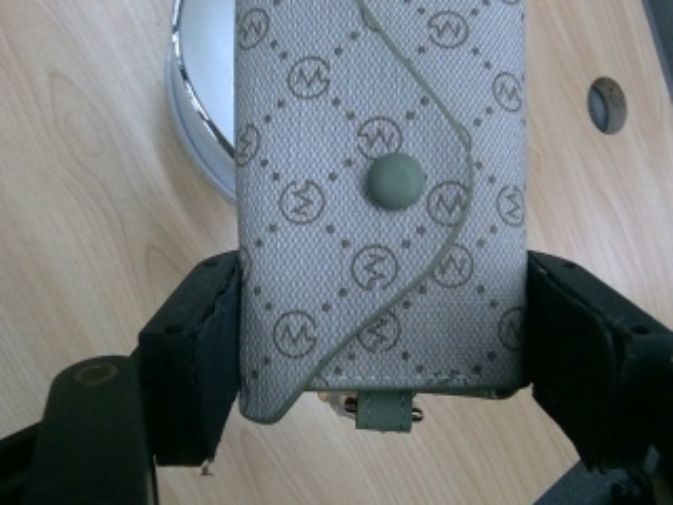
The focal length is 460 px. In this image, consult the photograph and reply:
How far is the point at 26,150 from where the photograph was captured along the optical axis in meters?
0.226

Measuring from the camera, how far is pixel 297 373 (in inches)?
3.33

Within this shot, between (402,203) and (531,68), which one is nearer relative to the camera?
(402,203)

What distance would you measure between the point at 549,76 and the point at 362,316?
0.350 metres

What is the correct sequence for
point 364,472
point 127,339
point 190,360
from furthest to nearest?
point 364,472
point 127,339
point 190,360

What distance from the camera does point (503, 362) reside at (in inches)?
3.35

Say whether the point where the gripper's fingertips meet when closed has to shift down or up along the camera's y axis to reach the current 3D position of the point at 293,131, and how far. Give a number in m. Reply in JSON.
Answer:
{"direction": "up", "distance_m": 0.029}

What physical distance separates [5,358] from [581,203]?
0.399 m

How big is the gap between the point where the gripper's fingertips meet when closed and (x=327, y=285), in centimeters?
3.0

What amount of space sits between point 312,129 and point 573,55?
370 millimetres

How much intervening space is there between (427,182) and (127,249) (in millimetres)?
203

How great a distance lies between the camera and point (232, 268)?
8.7 cm

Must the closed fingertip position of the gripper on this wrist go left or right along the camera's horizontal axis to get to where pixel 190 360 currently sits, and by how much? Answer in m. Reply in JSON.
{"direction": "left", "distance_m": 0.032}

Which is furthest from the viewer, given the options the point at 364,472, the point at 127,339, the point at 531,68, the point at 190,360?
the point at 531,68

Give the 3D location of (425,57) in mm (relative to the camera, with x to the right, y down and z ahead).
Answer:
(17, -36, 84)

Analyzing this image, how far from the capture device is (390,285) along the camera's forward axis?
0.277 feet

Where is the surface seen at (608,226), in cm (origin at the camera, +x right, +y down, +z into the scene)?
(23.0, -2.2, 38.0)

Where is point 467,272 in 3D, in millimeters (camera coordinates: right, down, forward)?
(24, 4, 85)

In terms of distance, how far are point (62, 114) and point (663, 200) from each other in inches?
18.55

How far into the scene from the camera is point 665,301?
408mm

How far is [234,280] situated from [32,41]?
0.224 meters

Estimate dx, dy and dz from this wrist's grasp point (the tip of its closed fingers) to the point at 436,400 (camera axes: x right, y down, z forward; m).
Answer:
(0.058, 0.096, 0.202)

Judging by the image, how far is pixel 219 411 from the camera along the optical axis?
77 mm

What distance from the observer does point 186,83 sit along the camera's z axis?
18.8 cm

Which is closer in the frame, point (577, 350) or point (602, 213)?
point (577, 350)

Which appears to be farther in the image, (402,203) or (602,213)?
(602,213)

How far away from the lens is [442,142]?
0.275 feet
